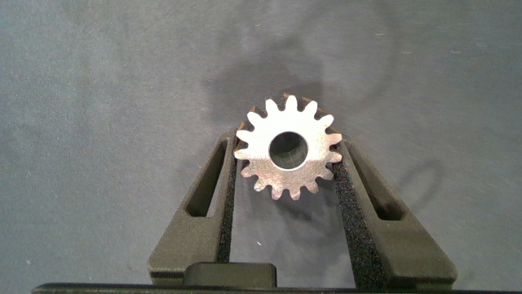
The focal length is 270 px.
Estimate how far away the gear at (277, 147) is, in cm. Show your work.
Actual size ~ 3.8 cm
Endpoints: (237, 147), (329, 147)
Size in pixels = 329 - 237 = 92 px
Depth = focal length * actual size / size in pixels = 270 * 3.8 / 92 = 11.2 cm
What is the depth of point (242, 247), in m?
0.159
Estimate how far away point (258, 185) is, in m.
0.114
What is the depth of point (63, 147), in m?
0.144
